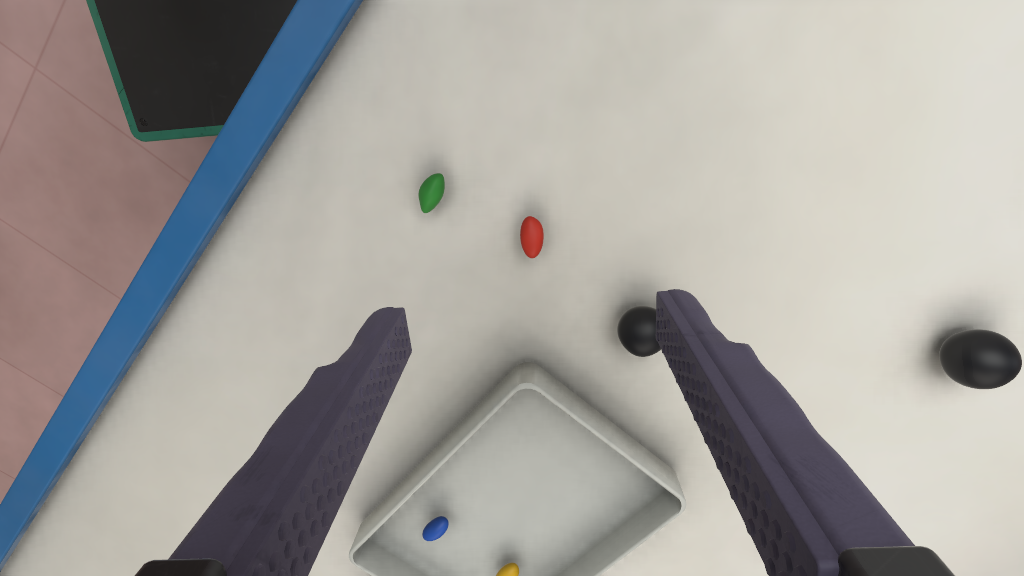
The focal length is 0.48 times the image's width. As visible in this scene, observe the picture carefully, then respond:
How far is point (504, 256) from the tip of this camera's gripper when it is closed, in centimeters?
11.3

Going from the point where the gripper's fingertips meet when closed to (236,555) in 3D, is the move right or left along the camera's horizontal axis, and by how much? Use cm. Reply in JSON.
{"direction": "left", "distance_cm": 4.9}

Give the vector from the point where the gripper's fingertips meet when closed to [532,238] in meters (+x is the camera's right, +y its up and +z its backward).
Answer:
(0.004, 0.036, -0.086)

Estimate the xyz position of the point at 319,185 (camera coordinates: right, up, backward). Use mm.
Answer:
(-101, 54, -267)

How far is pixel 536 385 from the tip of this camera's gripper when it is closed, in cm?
11.4

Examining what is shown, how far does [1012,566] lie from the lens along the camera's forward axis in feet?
1.114

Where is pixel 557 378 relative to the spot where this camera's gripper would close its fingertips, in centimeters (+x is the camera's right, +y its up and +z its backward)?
(2.1, -4.3, -13.5)

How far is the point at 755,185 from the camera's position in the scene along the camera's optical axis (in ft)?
0.844

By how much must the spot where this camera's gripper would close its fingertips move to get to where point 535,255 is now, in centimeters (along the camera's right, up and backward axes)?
(0.6, 2.8, -9.1)

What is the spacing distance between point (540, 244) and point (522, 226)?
1.3cm

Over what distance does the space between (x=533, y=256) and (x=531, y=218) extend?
0.063ft

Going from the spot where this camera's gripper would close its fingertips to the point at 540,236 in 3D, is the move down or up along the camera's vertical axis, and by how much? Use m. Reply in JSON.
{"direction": "up", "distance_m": 0.037}

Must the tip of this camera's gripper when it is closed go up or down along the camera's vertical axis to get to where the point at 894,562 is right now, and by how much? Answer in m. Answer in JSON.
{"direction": "down", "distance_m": 0.024}

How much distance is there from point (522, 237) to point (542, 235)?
10 millimetres

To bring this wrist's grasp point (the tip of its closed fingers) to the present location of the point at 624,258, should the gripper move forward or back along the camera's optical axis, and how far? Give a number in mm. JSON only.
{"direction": "forward", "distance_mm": 107}

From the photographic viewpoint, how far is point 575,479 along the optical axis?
1.070 ft

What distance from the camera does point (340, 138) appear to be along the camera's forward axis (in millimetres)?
258

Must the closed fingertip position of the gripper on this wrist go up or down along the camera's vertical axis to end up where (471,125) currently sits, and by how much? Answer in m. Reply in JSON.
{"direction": "up", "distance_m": 0.092}

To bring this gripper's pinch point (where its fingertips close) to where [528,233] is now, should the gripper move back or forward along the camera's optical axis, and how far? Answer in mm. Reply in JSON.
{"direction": "forward", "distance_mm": 86}

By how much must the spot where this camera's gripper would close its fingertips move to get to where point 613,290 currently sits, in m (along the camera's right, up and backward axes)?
(0.050, 0.010, -0.113)
